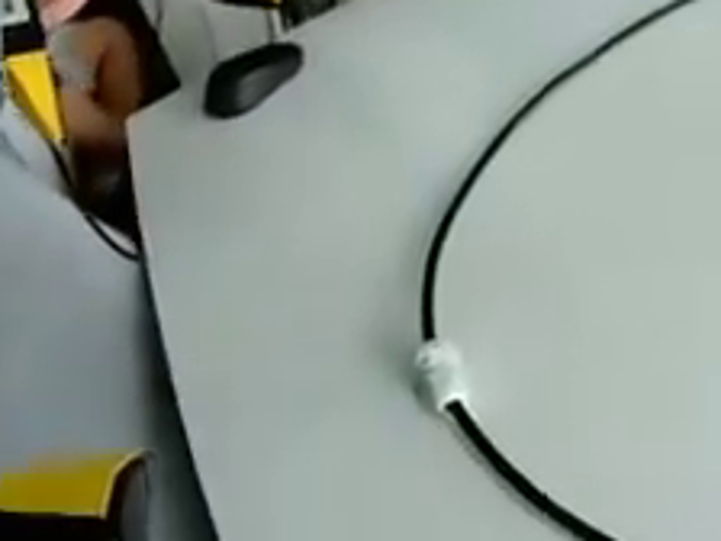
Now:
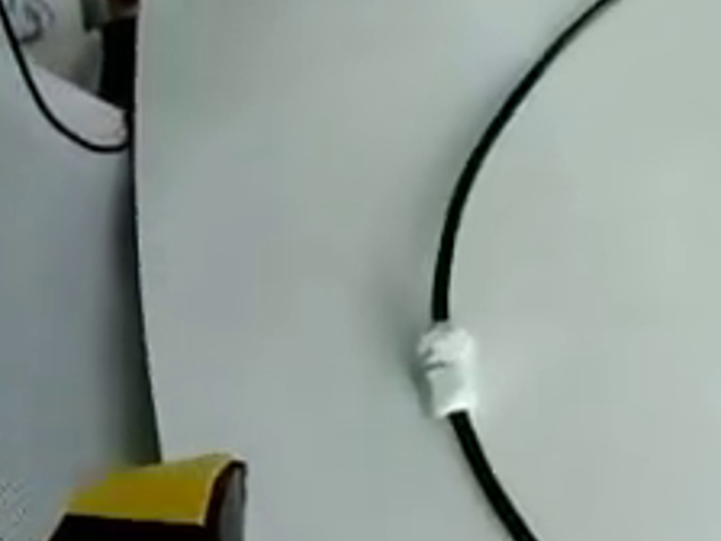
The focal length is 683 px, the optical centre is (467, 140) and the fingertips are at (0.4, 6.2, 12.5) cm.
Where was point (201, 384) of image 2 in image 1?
[232, 422]
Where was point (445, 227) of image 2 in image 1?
[424, 276]
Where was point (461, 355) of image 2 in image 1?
[449, 360]
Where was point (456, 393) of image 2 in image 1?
[449, 388]
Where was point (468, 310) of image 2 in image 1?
[450, 330]
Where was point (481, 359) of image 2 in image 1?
[467, 361]
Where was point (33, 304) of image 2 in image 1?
[75, 378]
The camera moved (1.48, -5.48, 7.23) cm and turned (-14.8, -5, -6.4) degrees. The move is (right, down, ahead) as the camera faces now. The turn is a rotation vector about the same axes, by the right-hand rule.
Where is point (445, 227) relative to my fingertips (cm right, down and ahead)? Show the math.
In image 1: (424, 276)
Lens distortion: small
Without the rotation = (424, 276) rotated by (14.8, 5, 6.4) degrees = (479, 96)
Disparity in y = 96 - 227 = -131 px
Pixels from centre = 96 - 140 = -44 px
Depth = (focal length * move down - pixels from centre * move ahead) / disparity = (683 * (-5.48) - (-44) * 7.23) / (-131) = (-3742.84 - (-318.12)) / (-131) = -3424.72 / (-131) = 26.1 cm
Right of the camera = (x - centre x) * depth / focal length = (445 - 467) * 26.1 / 683 = -0.8 cm
Down from the camera = (y - centre y) * depth / focal length = (227 - 140) * 26.1 / 683 = 3.3 cm
From the fingertips = (right, down, depth) - fingertips = (-0.8, 3.3, 26.1) - (0.4, 6.2, 12.5) = (-1.2, -2.9, 13.6) cm
Between the fingers? no
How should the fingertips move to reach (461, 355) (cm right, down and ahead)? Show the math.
In image 1: (449, 360)
Lens distortion: small
Without the rotation = (449, 360) rotated by (14.8, 5, 6.4) degrees = (495, 177)
Disparity in y = 177 - 355 = -178 px
Pixels from centre = 177 - 140 = 37 px
Depth = (focal length * move down - pixels from centre * move ahead) / disparity = (683 * (-5.48) - 37 * 7.23) / (-178) = (-3742.84 - 267.51) / (-178) = -4010.35 / (-178) = 22.5 cm
Right of the camera ~ -0.2 cm
Down from the camera ~ 7.3 cm
From the fingertips = (right, down, depth) - fingertips = (-0.2, 7.3, 22.5) - (0.4, 6.2, 12.5) = (-0.6, 1.1, 10.0) cm
Between the fingers? no
